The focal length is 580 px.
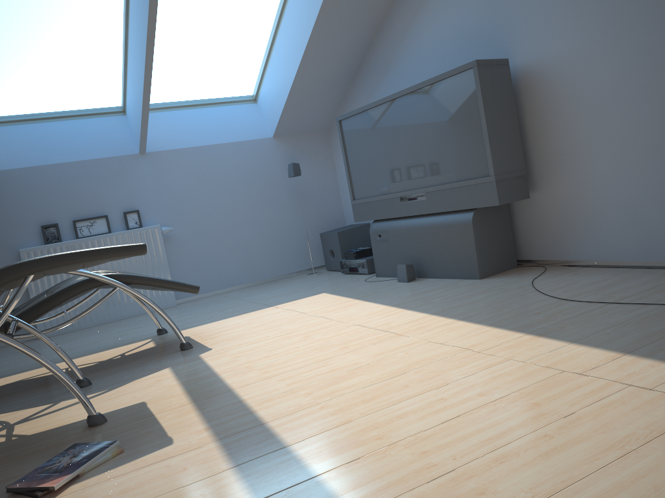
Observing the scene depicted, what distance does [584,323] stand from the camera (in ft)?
8.19

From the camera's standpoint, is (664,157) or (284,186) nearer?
(664,157)

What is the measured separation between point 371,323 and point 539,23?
2.22 m

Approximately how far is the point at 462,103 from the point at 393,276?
1564 millimetres

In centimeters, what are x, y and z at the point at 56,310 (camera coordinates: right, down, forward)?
(-242, 54, 505)

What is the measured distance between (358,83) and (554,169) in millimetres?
2512

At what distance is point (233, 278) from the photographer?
591cm

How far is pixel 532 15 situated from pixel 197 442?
3.32 metres

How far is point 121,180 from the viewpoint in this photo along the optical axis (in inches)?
214

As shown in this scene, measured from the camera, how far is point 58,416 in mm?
2564

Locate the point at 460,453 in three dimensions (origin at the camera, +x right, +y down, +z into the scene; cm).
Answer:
(34, 54, 153)

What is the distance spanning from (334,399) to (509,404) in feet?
2.11

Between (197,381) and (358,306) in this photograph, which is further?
(358,306)

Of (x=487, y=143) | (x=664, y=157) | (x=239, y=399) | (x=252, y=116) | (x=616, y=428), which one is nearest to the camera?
(x=616, y=428)

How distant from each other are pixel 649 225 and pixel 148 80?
3.81 m

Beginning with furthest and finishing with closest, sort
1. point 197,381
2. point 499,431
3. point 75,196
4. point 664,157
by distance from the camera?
point 75,196, point 664,157, point 197,381, point 499,431

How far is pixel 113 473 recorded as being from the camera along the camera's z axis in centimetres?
183

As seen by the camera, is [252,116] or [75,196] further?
[252,116]

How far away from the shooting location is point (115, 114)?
18.6 ft

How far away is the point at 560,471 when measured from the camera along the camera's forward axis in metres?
1.35

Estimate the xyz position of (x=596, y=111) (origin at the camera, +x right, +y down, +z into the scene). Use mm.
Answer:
(1592, -828, 3474)

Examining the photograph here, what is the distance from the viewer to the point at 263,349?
3.12 metres

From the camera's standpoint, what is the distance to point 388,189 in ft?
15.5
